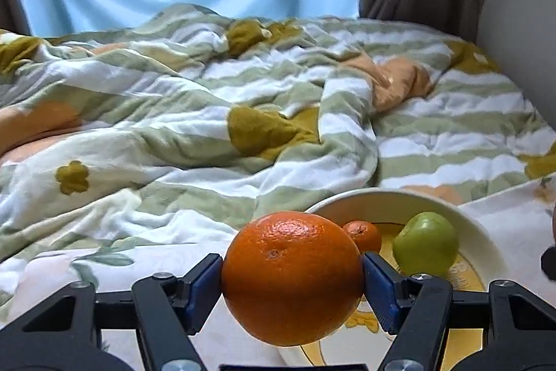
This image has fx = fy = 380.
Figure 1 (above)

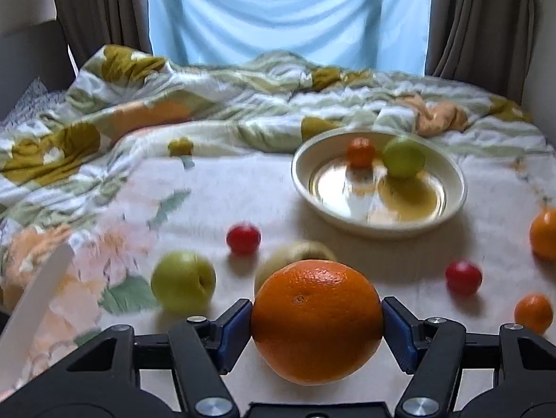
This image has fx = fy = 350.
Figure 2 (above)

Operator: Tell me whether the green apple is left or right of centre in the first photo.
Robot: right
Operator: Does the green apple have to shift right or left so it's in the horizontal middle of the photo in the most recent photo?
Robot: right
